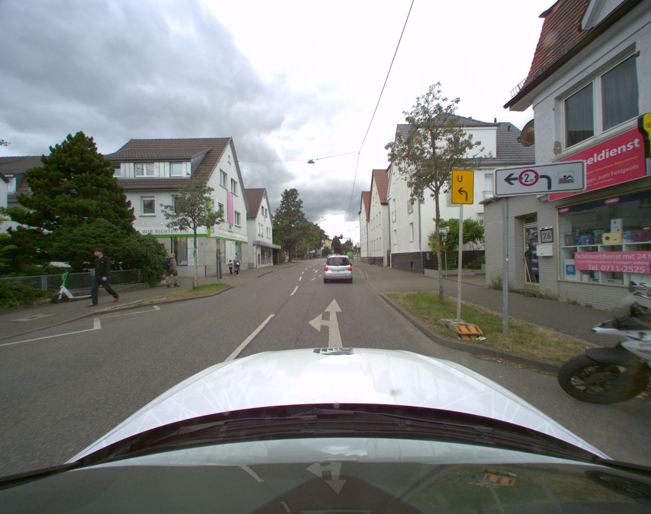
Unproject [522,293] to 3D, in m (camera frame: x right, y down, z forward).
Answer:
(6.40, 1.24, 8.10)

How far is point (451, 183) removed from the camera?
178 inches

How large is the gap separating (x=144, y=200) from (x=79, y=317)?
49.6 ft

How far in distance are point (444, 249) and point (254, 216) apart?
949 inches

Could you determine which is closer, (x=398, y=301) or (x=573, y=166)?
(x=573, y=166)

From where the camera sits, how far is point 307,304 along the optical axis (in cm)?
780

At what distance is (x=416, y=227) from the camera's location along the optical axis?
17.5 meters

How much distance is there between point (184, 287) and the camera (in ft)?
42.0

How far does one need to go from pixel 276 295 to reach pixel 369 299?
3717 mm

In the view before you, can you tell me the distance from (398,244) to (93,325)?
20465 mm

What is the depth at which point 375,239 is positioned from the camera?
32.9m

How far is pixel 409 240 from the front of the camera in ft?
62.8

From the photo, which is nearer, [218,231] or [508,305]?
[508,305]

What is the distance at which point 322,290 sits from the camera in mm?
10786

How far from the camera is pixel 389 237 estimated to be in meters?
28.1

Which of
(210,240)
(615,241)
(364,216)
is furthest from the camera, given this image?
(364,216)

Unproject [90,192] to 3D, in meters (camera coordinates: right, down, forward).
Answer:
(-12.06, -3.13, 12.27)

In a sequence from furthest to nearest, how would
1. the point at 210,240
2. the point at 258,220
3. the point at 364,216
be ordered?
the point at 364,216 → the point at 258,220 → the point at 210,240

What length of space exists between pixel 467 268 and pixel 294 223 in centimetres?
4850

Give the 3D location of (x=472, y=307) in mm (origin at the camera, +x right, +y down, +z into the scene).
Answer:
(3737, 1334, 6380)

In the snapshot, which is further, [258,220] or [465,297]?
[258,220]

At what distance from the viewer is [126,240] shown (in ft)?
37.6

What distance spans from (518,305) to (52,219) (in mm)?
19805
